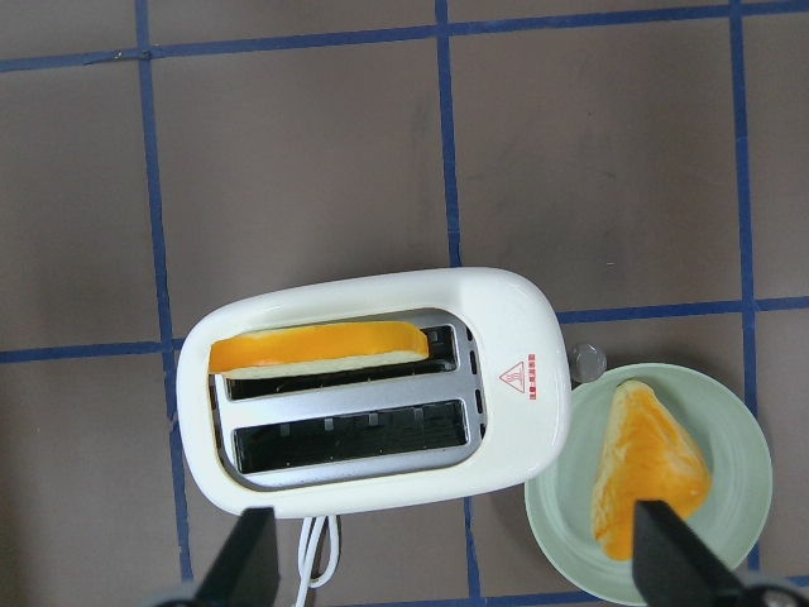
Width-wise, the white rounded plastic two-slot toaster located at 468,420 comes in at 0.13 metres.
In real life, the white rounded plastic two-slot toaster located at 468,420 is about 0.22 metres long.
